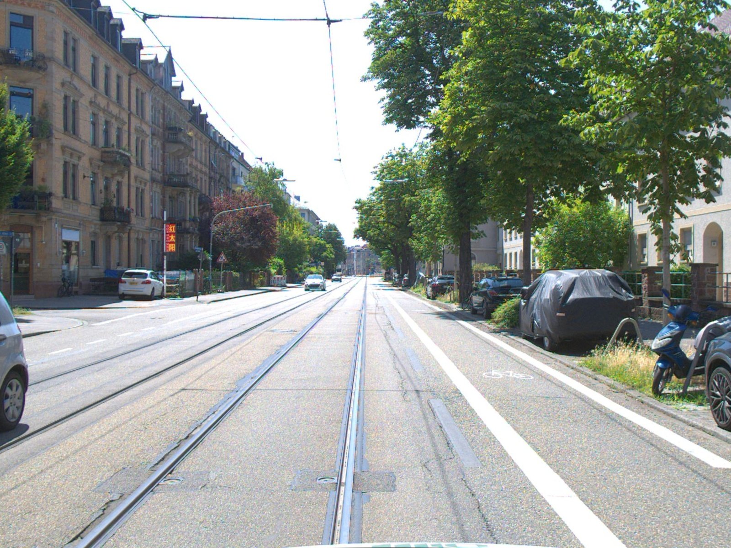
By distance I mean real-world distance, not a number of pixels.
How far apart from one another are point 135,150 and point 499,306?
39423mm

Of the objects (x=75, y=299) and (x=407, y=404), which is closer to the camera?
(x=407, y=404)

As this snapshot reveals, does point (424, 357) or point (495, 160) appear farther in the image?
point (495, 160)

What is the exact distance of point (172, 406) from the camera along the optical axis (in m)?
8.56

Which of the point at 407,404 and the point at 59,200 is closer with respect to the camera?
the point at 407,404

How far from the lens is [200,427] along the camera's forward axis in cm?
757

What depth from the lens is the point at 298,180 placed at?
190 feet

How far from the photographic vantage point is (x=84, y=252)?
45302 mm

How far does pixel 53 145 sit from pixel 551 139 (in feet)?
99.1

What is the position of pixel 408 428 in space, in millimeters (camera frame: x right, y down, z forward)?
(435, 1484, 7440)

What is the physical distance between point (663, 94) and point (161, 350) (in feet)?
33.3

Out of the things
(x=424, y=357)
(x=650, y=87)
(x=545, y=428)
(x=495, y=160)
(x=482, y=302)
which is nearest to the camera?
(x=545, y=428)

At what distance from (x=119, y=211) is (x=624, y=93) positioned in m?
41.0

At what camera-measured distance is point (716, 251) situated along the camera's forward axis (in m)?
31.8

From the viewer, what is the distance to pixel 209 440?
695 centimetres

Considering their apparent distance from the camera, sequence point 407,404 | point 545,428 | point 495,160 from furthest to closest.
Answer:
point 495,160 → point 407,404 → point 545,428

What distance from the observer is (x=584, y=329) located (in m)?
14.9

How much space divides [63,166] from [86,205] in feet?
12.8

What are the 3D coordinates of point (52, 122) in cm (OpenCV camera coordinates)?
(-1700, -786, 4072)

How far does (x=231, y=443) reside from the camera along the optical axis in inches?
269

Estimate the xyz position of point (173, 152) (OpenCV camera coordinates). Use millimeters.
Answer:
(-16306, -9812, 63252)

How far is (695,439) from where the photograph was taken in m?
7.48

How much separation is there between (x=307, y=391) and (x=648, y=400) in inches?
181
